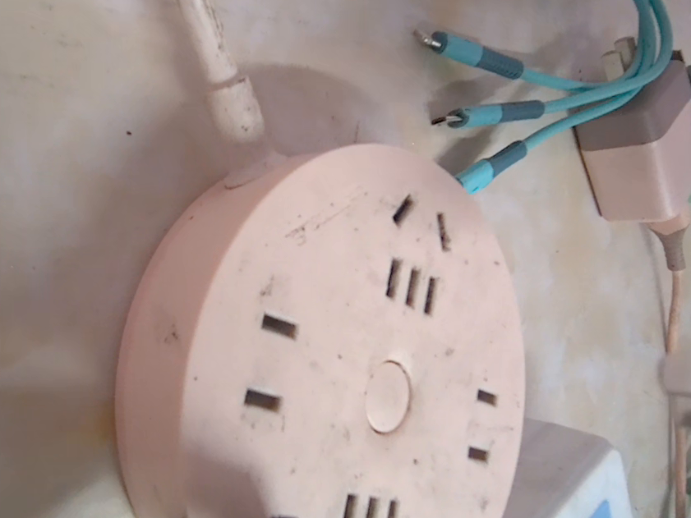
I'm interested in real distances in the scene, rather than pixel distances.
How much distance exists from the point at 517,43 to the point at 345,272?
0.14 meters

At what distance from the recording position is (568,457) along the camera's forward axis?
184 mm

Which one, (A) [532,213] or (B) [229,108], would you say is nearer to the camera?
(B) [229,108]

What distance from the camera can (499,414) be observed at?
0.15 meters

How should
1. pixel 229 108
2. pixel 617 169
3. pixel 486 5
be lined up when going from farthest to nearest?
pixel 617 169 → pixel 486 5 → pixel 229 108

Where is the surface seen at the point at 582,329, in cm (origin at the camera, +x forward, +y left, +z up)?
(24.3, -8.8, -2.5)

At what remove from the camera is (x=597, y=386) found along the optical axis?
25.1 cm

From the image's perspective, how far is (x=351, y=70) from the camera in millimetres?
153

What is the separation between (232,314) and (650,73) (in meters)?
0.19

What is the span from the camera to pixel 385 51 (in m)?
0.16

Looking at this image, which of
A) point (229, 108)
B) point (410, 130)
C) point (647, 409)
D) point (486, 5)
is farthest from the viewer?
point (647, 409)

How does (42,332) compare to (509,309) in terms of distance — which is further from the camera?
(509,309)

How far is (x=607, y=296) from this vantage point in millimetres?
259

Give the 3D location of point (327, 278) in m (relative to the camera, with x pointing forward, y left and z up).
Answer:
(0.108, 0.004, -0.003)

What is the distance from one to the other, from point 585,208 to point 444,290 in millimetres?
136

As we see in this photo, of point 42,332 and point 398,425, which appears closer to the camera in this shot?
point 42,332

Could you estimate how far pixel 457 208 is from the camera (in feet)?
0.44

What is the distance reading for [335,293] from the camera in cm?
11.0

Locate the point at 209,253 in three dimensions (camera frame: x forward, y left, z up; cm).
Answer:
(9.6, 2.5, 0.1)

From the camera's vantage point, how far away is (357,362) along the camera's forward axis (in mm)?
114

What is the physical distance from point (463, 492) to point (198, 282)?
82 mm

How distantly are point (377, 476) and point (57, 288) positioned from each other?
0.241 feet

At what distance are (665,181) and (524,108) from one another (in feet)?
0.25
